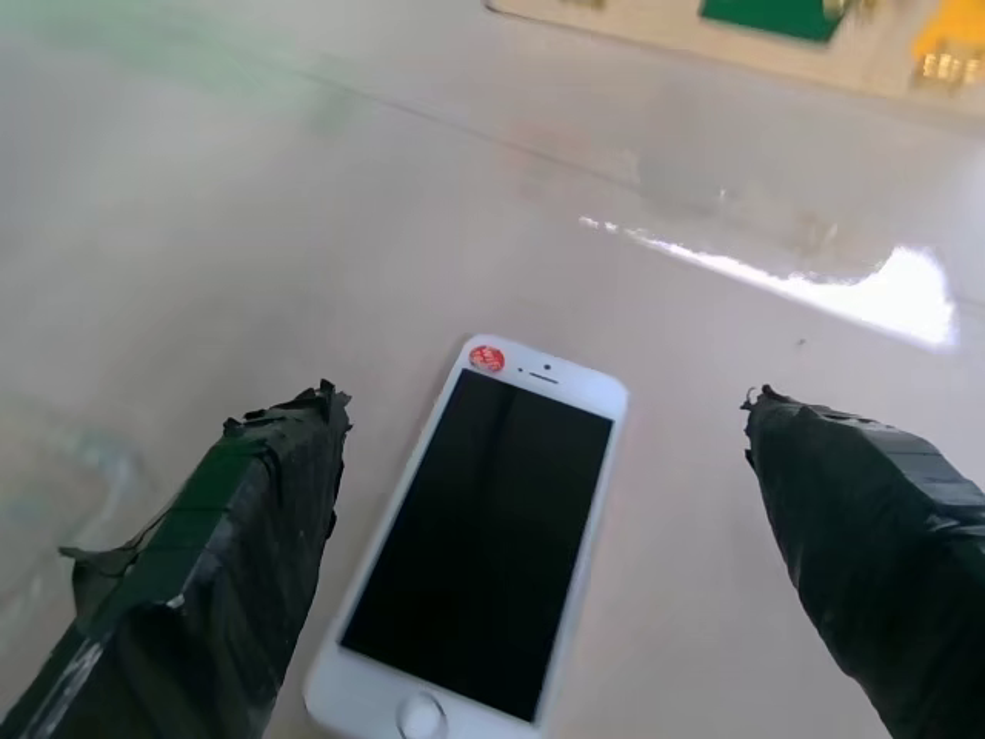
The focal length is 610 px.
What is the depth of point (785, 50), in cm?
29.0
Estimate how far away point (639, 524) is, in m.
0.17
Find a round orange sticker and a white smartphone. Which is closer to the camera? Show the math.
Round orange sticker: pixel (487, 357), depth ≈ 19.4 cm
White smartphone: pixel (453, 655), depth ≈ 14.3 cm
Compare the depths: 14.3 < 19.4
Closer to the camera: white smartphone
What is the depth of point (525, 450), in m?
0.18
